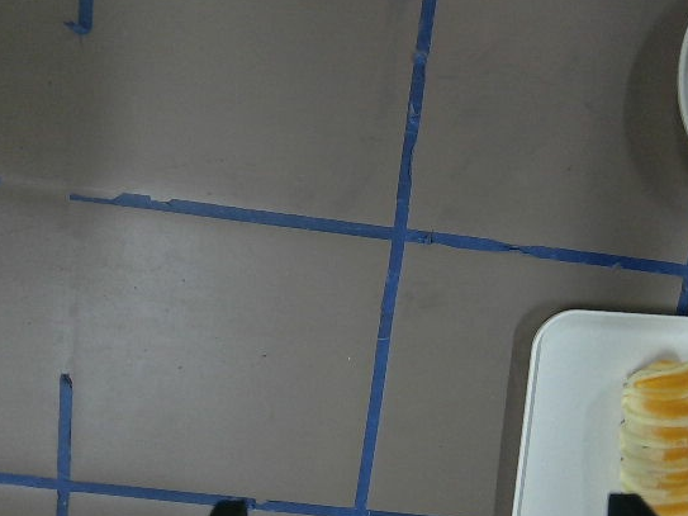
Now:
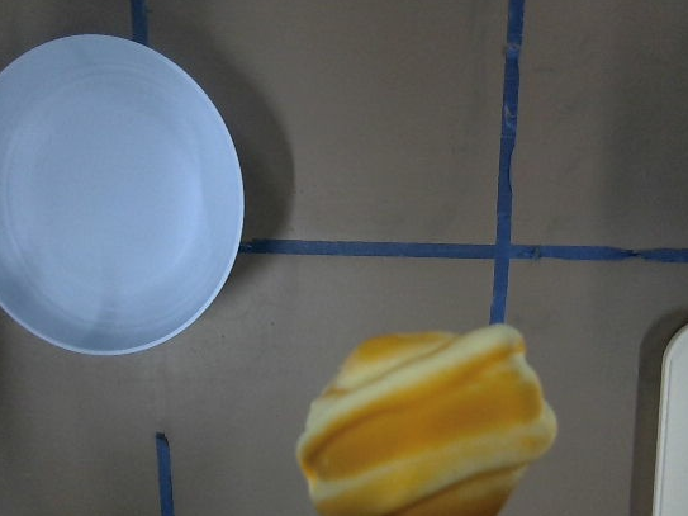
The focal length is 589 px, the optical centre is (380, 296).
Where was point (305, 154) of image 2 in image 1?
[228, 125]
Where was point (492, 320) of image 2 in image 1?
[385, 295]
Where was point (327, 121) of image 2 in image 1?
[250, 98]
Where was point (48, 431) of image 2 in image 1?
out of view
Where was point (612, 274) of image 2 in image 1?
[494, 264]
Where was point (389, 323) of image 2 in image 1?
[292, 290]
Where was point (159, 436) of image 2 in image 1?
[63, 377]
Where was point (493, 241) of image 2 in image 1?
[391, 224]
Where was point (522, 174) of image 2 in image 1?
[421, 166]
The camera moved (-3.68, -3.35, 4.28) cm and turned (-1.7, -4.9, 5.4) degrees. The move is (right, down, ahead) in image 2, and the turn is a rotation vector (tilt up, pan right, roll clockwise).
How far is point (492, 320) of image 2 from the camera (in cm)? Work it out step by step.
In image 1: (385, 295)
Lens distortion: small
Without the rotation = (385, 295) rotated by (1.7, 4.9, -5.4) degrees = (435, 275)
Shift in x = 435 − 492 = -57 px
Pixels from centre = 435 − 380 = 55 px
Depth = (focal length × move right − pixels from centre × move ahead) / shift = (589 × (-3.68) − 55 × 4.28) / (-57) = (-2167.52 − 235.4) / (-57) = -2402.92 / (-57) = 42.2 cm
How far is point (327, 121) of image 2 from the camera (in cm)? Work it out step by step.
In image 1: (250, 98)
Lens distortion: small
Without the rotation = (250, 98) rotated by (1.7, 4.9, -5.4) degrees = (282, 93)
Shift in x = 282 − 327 = -45 px
Pixels from centre = 282 − 380 = -98 px
Depth = (focal length × move right − pixels from centre × move ahead) / shift = (589 × (-3.68) − (-98) × 4.28) / (-45) = (-2167.52 − (-419.44)) / (-45) = -1748.08 / (-45) = 38.8 cm
